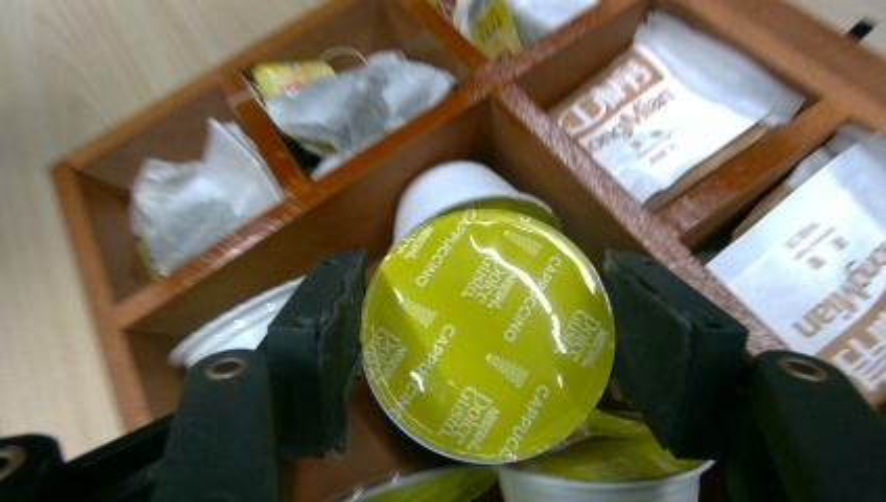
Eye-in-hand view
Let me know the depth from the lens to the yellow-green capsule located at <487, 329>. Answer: 8.6 cm
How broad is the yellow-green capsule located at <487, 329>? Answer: 5.3 cm
